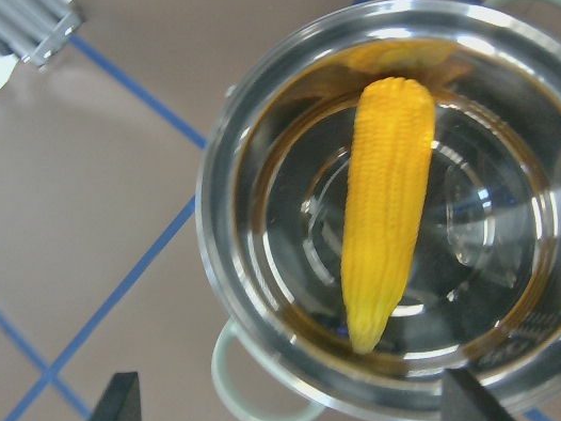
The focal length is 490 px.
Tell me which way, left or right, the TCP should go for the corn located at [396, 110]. Right
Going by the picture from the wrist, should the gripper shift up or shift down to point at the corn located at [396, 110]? Up
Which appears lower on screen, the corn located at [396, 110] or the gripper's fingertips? The gripper's fingertips
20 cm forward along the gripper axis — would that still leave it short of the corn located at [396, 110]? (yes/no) No
